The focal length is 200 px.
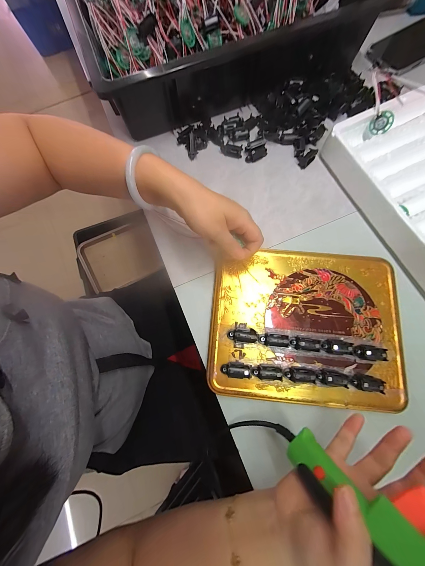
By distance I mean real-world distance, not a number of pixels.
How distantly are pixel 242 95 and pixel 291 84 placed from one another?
0.080m

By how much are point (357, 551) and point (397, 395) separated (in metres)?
0.173

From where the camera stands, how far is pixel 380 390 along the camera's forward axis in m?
0.232

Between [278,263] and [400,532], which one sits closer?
[400,532]

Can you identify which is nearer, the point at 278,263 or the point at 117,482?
the point at 278,263

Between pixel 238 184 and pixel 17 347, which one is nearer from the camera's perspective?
pixel 17 347

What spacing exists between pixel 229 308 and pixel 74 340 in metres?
0.199

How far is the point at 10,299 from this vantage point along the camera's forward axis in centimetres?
20.3

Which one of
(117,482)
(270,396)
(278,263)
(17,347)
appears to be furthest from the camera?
(117,482)

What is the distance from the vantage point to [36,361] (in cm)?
20.4

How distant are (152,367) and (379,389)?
37.7 cm

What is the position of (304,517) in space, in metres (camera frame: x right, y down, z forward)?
(0.075, 0.191, 0.164)

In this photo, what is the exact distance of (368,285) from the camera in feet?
0.885

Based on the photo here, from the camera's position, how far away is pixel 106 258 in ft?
2.805

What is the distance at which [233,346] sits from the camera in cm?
25.5

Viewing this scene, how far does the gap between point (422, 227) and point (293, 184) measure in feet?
0.591

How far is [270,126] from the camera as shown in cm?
33.5

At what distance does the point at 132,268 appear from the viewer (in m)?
0.858

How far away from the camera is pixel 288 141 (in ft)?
1.090

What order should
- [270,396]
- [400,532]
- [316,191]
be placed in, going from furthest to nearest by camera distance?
[316,191], [270,396], [400,532]

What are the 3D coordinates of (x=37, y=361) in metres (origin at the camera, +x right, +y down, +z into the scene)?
(-0.178, 0.080, 0.205)

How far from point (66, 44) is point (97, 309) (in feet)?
7.858

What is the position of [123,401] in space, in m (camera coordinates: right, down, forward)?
(-0.151, 0.202, 0.341)
